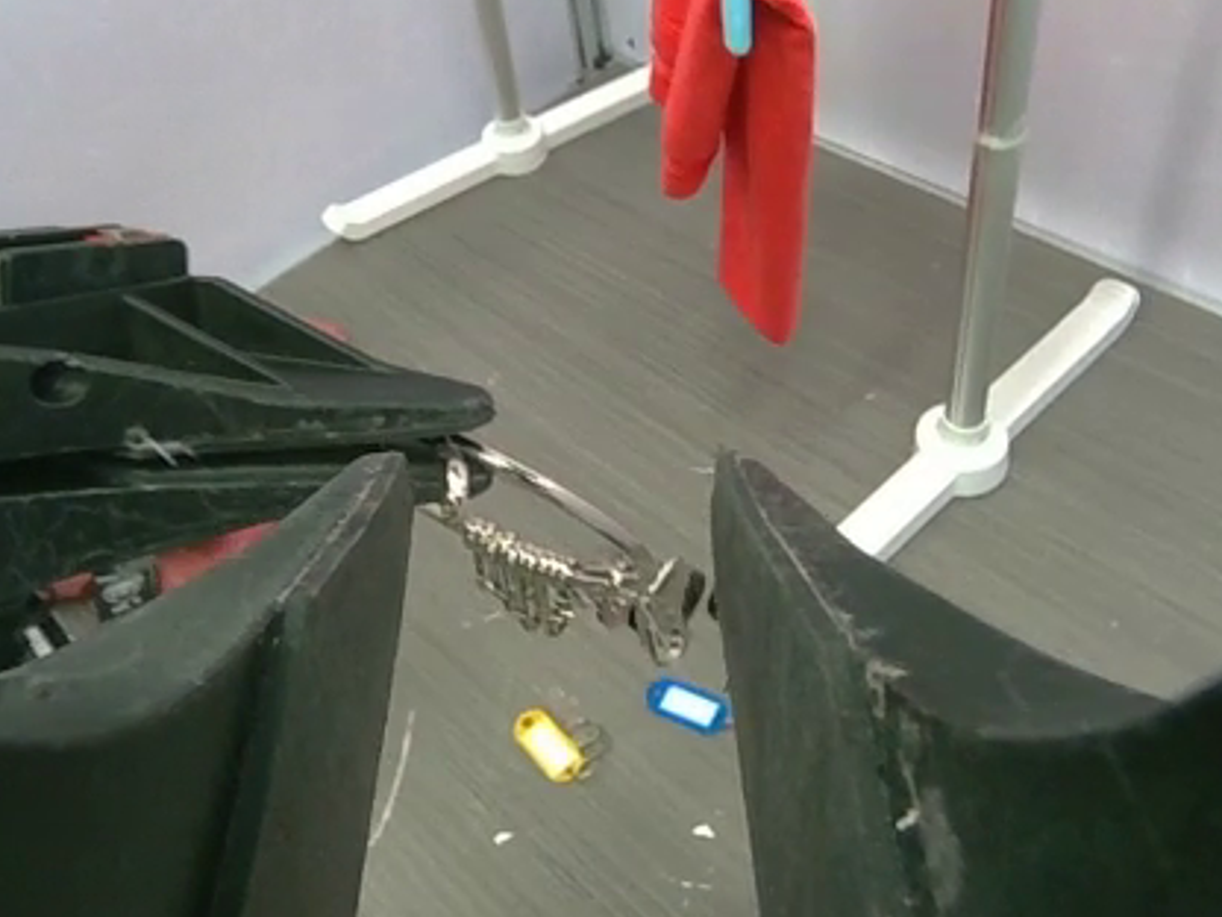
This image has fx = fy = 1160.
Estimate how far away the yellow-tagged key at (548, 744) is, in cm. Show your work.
True size ~ 4.8 cm
Edges: (520, 716), (580, 776)
Apparent size = sqrt((580 - 520)**2 + (776 - 716)**2) = 85 px
Depth = focal length * true size / apparent size = 1160 * 4.8 / 85 = 65.5 cm
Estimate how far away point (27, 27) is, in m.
0.816
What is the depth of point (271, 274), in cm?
98.6
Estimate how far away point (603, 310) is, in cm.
88.9
